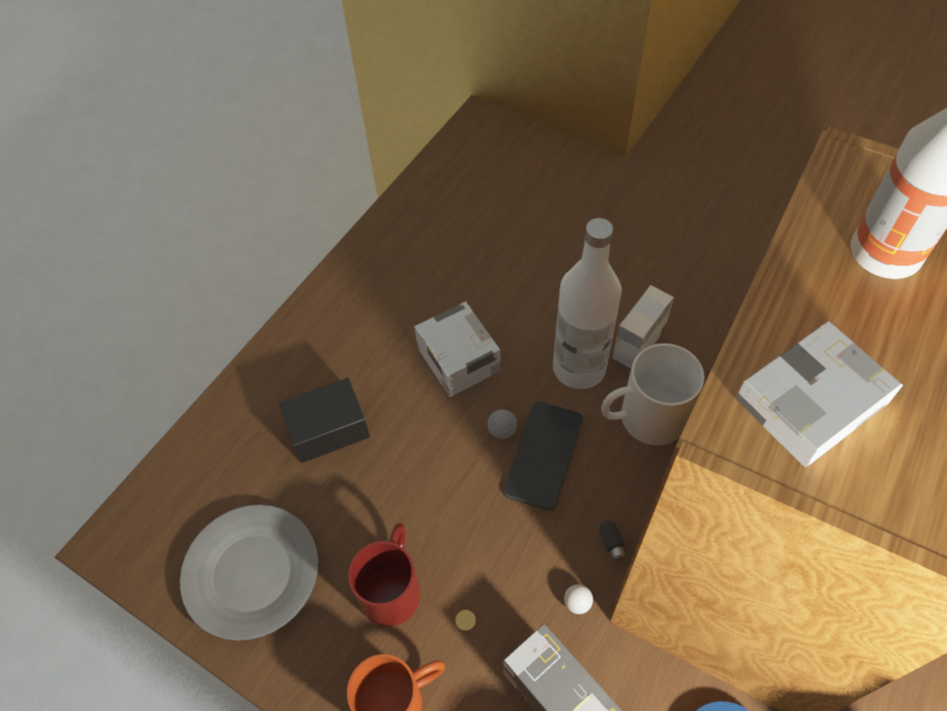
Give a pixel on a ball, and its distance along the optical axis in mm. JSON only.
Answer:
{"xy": [578, 599], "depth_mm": 1016}

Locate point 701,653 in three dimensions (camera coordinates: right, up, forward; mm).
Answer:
(255, -333, 958)

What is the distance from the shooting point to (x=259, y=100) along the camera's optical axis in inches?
100.09

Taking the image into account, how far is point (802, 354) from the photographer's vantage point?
2.117ft

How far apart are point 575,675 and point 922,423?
471mm

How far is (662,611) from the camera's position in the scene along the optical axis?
35.93 inches

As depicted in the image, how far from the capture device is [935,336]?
685 mm

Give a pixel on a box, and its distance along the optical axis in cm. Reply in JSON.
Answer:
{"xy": [817, 393], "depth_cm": 62.7}

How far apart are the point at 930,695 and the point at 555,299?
69.2cm

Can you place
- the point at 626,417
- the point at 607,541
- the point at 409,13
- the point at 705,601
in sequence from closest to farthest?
1. the point at 705,601
2. the point at 607,541
3. the point at 626,417
4. the point at 409,13

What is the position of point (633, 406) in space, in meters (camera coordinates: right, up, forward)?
(0.208, -0.066, 1.112)

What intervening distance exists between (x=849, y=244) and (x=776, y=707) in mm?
550

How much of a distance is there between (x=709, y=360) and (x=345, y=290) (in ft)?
1.80

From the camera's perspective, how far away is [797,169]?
141.1 centimetres

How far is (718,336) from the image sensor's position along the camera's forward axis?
1244 millimetres

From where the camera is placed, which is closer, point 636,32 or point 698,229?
point 636,32

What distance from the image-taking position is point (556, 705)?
0.92 meters

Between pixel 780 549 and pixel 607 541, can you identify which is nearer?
pixel 780 549

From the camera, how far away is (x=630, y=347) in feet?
3.87
